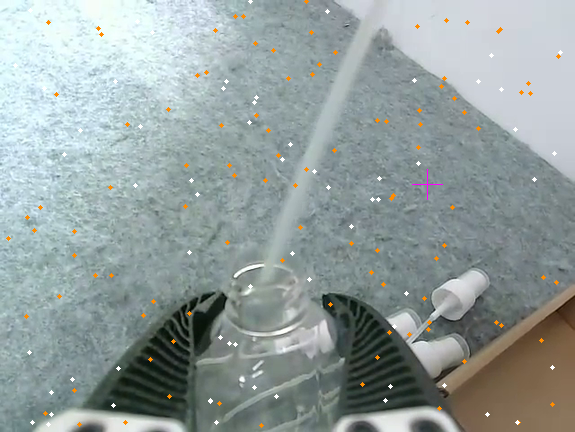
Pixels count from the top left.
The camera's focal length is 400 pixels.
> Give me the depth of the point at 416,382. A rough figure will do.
about 9 cm
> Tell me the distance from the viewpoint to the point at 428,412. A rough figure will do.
about 8 cm
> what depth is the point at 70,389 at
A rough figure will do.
about 21 cm
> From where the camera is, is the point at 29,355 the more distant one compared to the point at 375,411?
yep
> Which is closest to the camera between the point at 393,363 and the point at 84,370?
the point at 393,363
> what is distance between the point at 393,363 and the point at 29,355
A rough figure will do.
about 21 cm
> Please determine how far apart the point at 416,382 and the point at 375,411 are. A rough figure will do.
about 1 cm
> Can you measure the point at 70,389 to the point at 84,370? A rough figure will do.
about 1 cm
